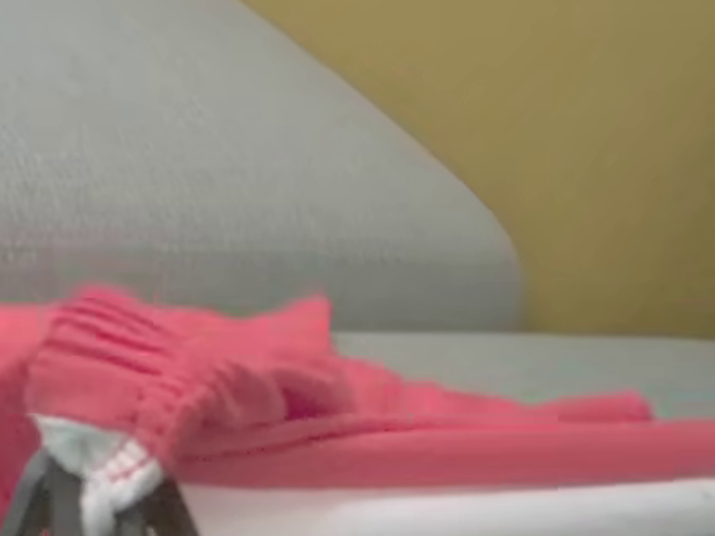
Is it the point at (277, 121) or the point at (338, 85) that's closer to the camera?
point at (277, 121)
Is it the point at (381, 121) or the point at (472, 314) that's closer to the camera?
point at (472, 314)
how far away is the point at (277, 121) from the point at (381, 121)
Measure in cm. Roughly is fine. Just the number.
17
How far apart are the point at (457, 150) and the point at (289, 76) in real space, point to point in cm? Roughly is fine. Just the number.
16
For the log: distance between the point at (338, 85) and the point at (472, 314) in cm? Roughly is fine. Just the number.
26
From this vantage point, how far off is the point at (289, 76) in cm? Roughly is fine. Just the number.
75
